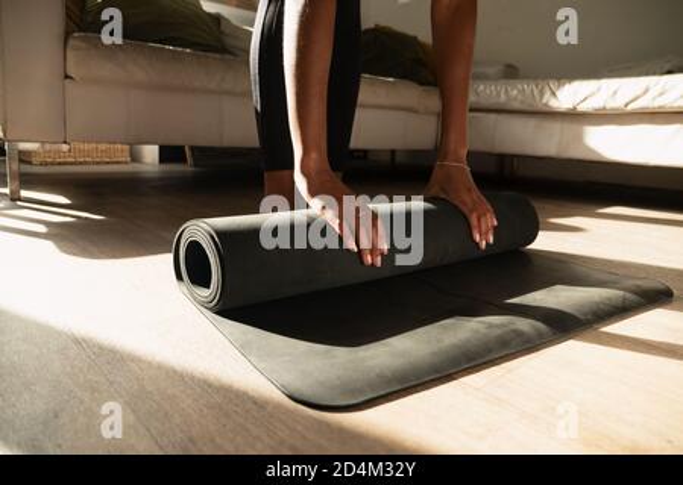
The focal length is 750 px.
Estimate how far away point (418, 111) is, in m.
2.69
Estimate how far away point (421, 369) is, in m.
0.91
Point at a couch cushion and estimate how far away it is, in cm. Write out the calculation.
Pixel: (210, 73)
Edges: (67, 55), (437, 100)
Size in pixels = √((437 - 67)² + (100 - 55)²) = 373 px
Real size ≈ 95.4 cm
Depth = focal length × real size / size in pixels = 750 × 95.4 / 373 = 191.8 cm
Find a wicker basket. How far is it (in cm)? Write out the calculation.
Pixel: (79, 155)
Edges: (22, 156), (129, 153)
Size in pixels = √((129 - 22)² + (156 - 153)²) = 107 px
Real size ≈ 43.2 cm
Depth = focal length × real size / size in pixels = 750 × 43.2 / 107 = 302.8 cm
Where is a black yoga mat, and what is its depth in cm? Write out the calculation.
Pixel: (392, 302)
Edges: (196, 302), (670, 297)
Size in pixels = √((670 - 196)² + (302 - 297)²) = 474 px
Real size ≈ 66.0 cm
Depth = focal length × real size / size in pixels = 750 × 66.0 / 474 = 104.4 cm
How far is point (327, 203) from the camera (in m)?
1.10
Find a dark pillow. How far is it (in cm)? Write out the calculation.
Pixel: (396, 55)
Edges: (363, 40), (434, 75)
Size in pixels = √((434 - 363)² + (75 - 40)²) = 79 px
Real size ≈ 29.7 cm
Depth = focal length × real size / size in pixels = 750 × 29.7 / 79 = 282.0 cm
